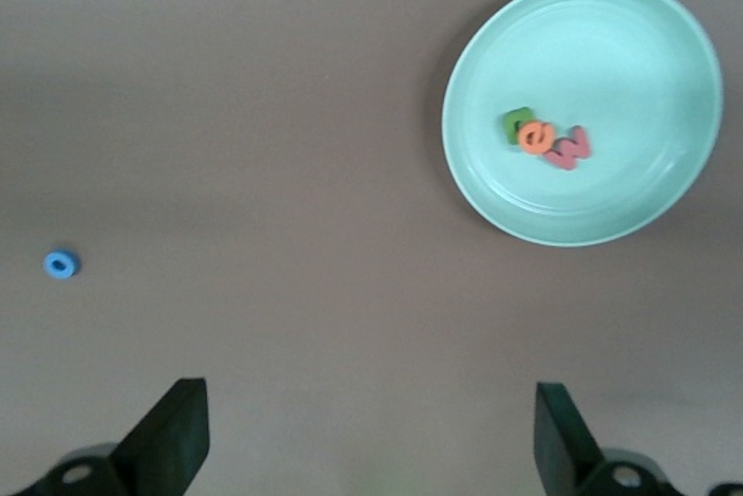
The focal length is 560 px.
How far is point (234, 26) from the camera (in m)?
0.401
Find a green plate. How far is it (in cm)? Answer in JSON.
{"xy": [625, 46], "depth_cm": 39.5}
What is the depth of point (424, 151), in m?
0.433
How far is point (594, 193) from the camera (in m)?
0.437
